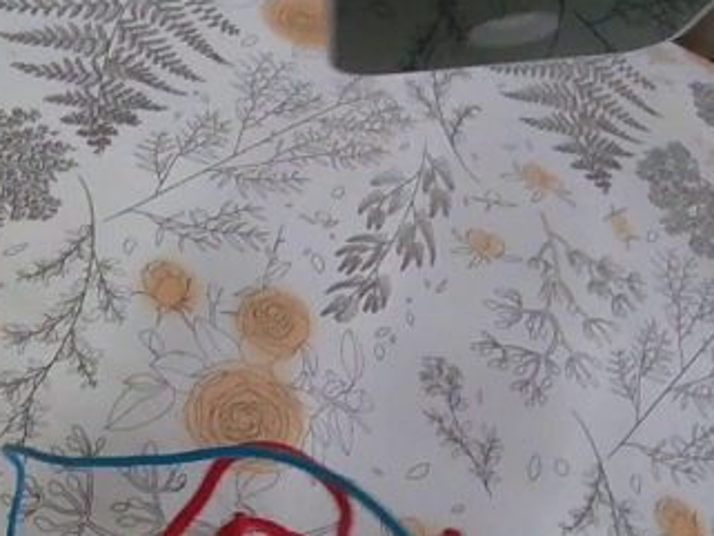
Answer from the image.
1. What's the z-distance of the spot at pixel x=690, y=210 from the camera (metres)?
About 0.429 metres from the camera.
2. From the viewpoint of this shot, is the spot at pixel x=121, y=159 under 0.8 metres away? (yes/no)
yes
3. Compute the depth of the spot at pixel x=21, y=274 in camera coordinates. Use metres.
The spot at pixel x=21, y=274 sits about 0.283 metres away.
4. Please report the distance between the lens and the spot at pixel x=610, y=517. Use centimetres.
About 30.4 centimetres.
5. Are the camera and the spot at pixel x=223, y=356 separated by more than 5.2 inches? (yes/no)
yes
